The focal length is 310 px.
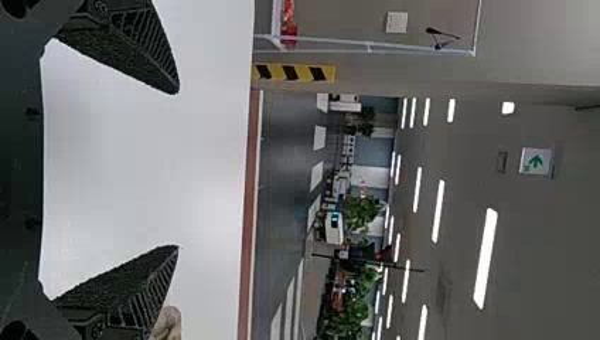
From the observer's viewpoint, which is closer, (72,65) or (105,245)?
(72,65)

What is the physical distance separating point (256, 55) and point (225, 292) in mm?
1832

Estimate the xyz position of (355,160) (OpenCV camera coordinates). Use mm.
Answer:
(2113, -302, 11648)

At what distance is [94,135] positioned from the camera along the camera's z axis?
0.844 ft

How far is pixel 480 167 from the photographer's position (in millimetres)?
4316

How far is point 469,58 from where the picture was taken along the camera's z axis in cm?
183.6

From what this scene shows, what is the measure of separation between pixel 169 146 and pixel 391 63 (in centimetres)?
185.6

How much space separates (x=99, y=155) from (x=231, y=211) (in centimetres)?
29.1

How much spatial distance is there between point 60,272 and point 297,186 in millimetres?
5166

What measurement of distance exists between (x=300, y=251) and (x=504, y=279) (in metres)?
3.661

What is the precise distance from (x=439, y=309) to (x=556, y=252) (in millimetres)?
3498

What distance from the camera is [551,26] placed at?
1.729 metres

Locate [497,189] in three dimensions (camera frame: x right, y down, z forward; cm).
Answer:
(241.4, 24.9, 372.2)

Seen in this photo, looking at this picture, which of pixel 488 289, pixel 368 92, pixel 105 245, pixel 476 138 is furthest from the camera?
pixel 476 138

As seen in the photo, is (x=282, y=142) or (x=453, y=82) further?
(x=282, y=142)

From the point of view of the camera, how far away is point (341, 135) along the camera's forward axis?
38.924 feet

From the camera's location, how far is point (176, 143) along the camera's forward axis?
0.367 m

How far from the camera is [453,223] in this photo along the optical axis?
17.402 feet

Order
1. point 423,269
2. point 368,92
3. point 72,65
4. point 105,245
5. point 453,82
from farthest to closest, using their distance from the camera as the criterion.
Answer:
1. point 423,269
2. point 368,92
3. point 453,82
4. point 105,245
5. point 72,65

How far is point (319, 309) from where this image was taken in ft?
32.402

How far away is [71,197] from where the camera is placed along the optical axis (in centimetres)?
24.3

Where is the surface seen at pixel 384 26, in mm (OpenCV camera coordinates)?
(528, -896, 1917)

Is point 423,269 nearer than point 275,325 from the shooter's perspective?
No
